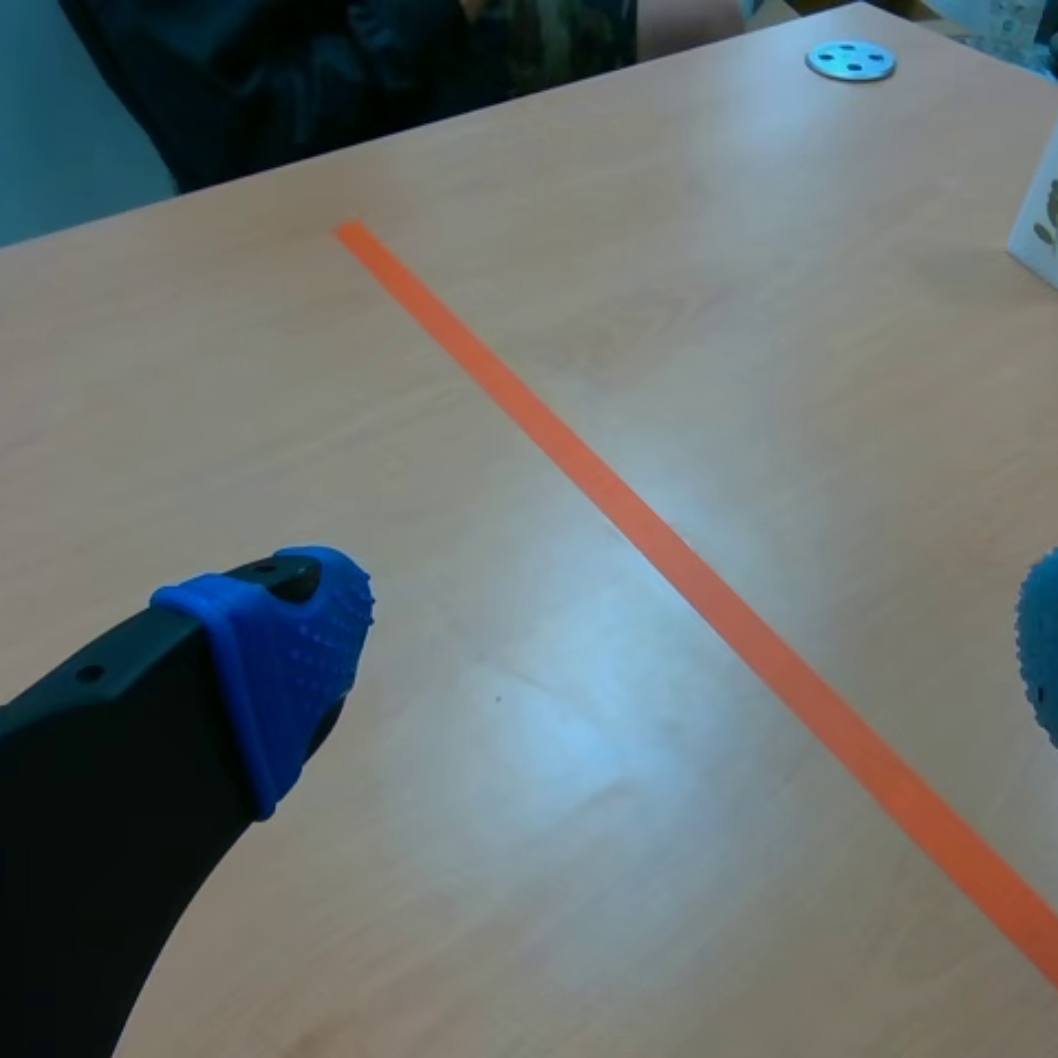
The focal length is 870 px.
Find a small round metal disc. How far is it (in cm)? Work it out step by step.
Location: (849, 62)
Endpoints: (807, 61), (895, 61)
Size in the image = 895 − 807 = 88 px
True size ≈ 6.9 cm
Depth = focal length × true size ÷ size in the image = 870 × 6.9 ÷ 88 = 68.2 cm
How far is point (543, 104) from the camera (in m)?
0.612
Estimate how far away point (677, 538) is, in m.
0.380
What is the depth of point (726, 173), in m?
0.562
